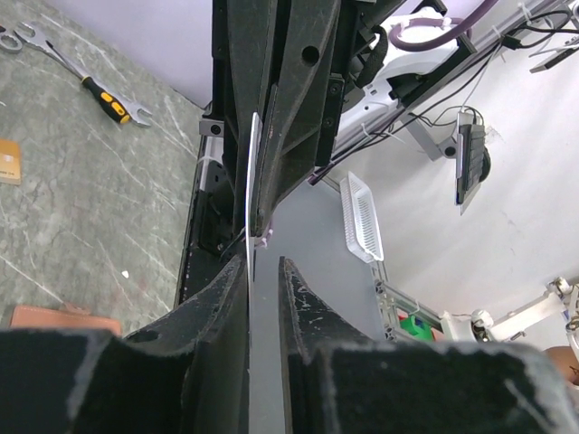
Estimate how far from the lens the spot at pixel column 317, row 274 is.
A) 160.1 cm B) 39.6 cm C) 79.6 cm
C)
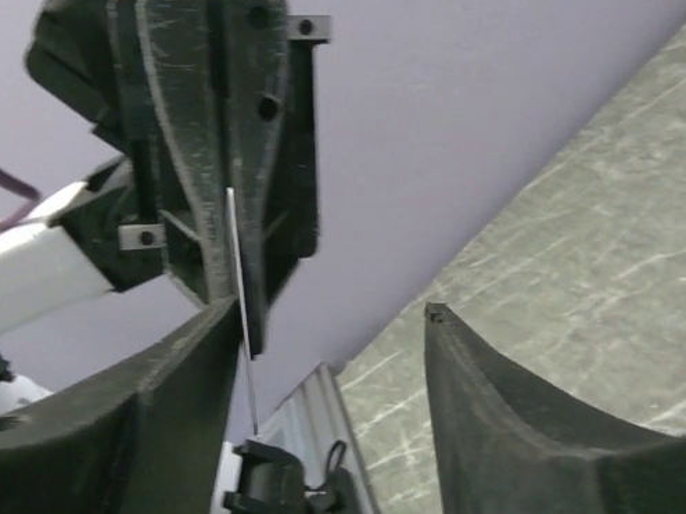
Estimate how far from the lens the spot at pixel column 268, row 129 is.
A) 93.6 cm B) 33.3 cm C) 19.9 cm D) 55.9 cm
C)
